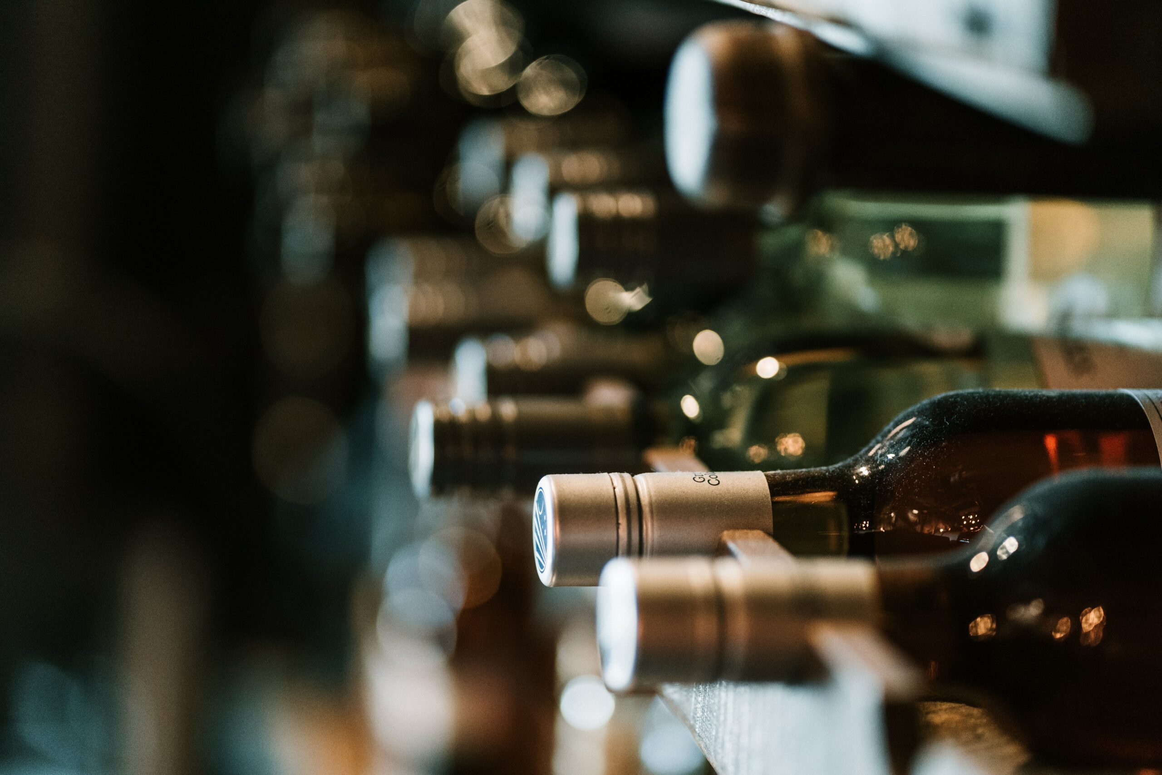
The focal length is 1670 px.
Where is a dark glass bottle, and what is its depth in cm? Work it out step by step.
Position in the image: (680, 417)
Endpoints: (415, 431), (1028, 371)
Apparent size = √((1028 − 415)² + (431 − 371)²) = 616 px
Physical size ≈ 20.5 cm
Depth = focal length × physical size / apparent size = 1670 × 20.5 / 616 = 55.6 cm
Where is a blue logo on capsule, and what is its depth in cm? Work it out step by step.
Position in the image: (539, 532)
Endpoints: (539, 489), (542, 574)
Apparent size = √((542 − 539)² + (574 − 489)²) = 85 px
Physical size ≈ 2.1 cm
Depth = focal length × physical size / apparent size = 1670 × 2.1 / 85 = 41.3 cm
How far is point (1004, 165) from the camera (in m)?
0.57
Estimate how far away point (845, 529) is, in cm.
44.1
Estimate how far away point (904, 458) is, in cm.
44.3
